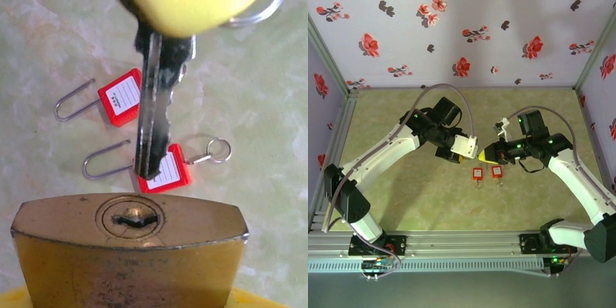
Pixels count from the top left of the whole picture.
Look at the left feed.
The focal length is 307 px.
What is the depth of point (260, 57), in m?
0.27
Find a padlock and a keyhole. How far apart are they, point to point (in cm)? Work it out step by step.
Padlock: pixel (128, 272), depth ≈ 6.0 cm
Keyhole: pixel (130, 219), depth ≈ 6.3 cm
Gap across the image ≈ 1.0 cm
Depth gap = 6.3 − 6.0 = 0.3 cm
Straight-line distance = √(gap across the image² + depth gap²) = √(1.0² + 0.3²) = 1.0 cm
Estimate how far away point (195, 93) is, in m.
0.29
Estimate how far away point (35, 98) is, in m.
0.35
